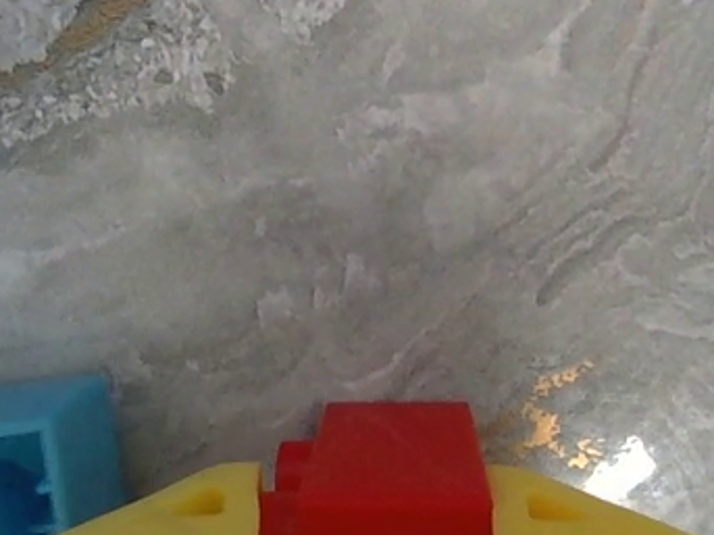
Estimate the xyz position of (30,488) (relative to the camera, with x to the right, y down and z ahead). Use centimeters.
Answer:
(-4.1, 2.8, 10.5)

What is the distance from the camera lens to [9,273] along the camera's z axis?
11.0 cm

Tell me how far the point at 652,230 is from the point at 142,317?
0.227 ft

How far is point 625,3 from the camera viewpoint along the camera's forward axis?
10.5 centimetres

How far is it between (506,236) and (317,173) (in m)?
0.027

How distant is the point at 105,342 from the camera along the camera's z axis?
0.111 metres

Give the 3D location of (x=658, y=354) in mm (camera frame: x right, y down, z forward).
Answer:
(41, 12, 111)

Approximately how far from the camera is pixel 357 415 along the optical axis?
0.105 metres

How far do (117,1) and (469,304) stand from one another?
0.201ft

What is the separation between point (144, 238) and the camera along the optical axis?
0.109m

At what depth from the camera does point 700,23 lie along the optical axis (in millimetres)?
105

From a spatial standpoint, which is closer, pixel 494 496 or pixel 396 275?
pixel 494 496

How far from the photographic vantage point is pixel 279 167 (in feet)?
0.353

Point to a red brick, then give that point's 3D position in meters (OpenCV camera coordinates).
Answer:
(384, 508), at (0.002, 0.022, 0.077)

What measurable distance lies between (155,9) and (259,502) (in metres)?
0.063

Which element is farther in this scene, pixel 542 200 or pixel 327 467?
pixel 542 200

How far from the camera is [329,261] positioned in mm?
109

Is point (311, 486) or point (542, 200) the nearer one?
point (311, 486)
